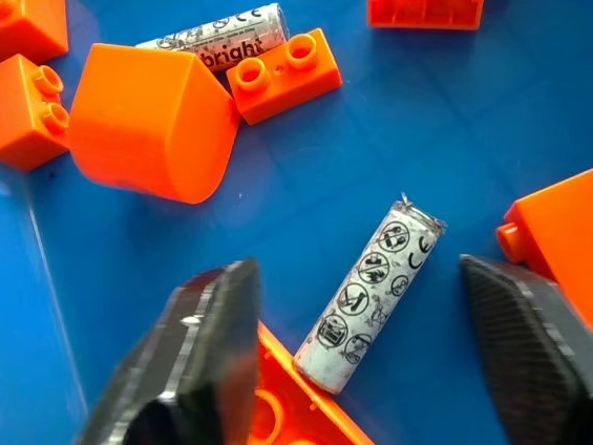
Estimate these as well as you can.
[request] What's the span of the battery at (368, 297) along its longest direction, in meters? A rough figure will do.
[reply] 0.05 meters
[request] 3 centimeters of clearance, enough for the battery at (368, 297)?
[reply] yep
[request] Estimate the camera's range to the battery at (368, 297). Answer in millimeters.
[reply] 96 millimeters
